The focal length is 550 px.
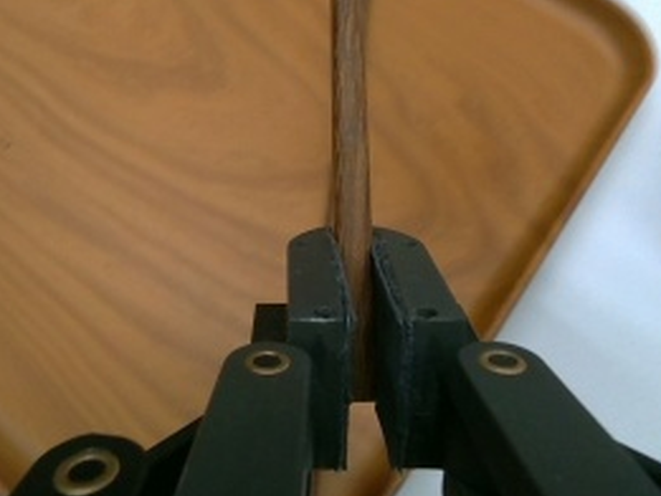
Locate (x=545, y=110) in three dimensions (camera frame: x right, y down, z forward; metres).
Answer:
(0.081, -0.052, 0.210)

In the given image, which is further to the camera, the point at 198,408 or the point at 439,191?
the point at 439,191

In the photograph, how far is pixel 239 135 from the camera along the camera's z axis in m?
0.190

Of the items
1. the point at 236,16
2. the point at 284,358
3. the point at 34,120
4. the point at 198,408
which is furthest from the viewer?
the point at 236,16

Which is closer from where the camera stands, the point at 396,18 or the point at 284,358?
the point at 284,358

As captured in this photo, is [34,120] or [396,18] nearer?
[34,120]

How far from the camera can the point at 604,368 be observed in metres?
0.174

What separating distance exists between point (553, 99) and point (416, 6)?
0.066 metres

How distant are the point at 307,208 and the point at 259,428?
12.7 centimetres

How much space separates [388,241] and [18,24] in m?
0.179

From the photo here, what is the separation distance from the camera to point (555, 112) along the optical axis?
8.27 inches

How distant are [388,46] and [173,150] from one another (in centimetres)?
9.3

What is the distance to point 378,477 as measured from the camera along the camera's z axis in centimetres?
14.9

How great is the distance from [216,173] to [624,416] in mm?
147

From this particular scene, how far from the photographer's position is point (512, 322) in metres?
0.177

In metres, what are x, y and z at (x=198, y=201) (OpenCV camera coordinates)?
(-0.043, -0.015, 0.178)

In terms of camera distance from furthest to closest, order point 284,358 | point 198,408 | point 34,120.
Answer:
point 34,120 → point 198,408 → point 284,358

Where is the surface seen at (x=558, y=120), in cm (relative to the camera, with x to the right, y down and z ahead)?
(8.5, -4.8, 20.9)

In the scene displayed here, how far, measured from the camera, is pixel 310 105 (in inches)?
7.82

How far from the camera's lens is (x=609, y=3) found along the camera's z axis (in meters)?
0.222

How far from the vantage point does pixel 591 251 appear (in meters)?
0.191

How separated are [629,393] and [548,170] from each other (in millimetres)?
78

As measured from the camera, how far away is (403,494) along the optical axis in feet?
0.496
